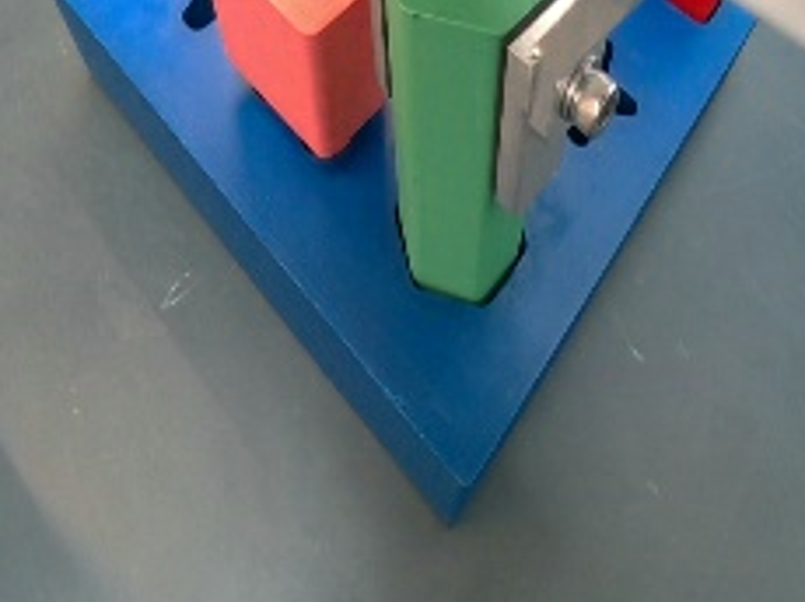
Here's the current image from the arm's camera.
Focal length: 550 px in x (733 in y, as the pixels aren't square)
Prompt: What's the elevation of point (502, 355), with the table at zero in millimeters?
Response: It's 49 mm up.

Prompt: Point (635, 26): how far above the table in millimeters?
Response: It's 49 mm up.

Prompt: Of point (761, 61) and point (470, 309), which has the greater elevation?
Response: It's point (470, 309).

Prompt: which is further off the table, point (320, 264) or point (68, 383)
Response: Point (320, 264) is higher.

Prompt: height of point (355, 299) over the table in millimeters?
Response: It's 50 mm up.

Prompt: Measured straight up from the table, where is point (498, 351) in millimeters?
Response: It's 49 mm up.

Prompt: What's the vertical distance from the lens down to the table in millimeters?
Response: The camera is at 202 mm.

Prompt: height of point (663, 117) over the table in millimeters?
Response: It's 49 mm up.

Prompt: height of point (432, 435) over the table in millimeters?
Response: It's 49 mm up.

